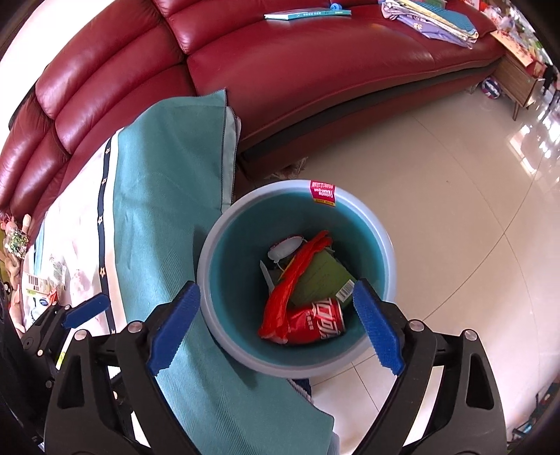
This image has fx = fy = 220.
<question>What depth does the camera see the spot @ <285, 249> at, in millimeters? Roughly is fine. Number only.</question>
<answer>377</answer>
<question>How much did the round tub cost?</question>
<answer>I can't tell the tub's price from the photo.</answer>
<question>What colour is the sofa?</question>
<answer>The sofa is dark red.</answer>
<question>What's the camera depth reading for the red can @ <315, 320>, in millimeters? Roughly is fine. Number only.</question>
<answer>258</answer>
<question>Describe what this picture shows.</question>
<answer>A robot gripper's two dark jaws with blue pads reach toward a round tub holding a few discarded-looking items, beside a leather-look sofa on a tiled floor.</answer>
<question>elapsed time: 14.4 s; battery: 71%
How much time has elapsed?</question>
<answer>The elapsed time is 14.4 s.</answer>
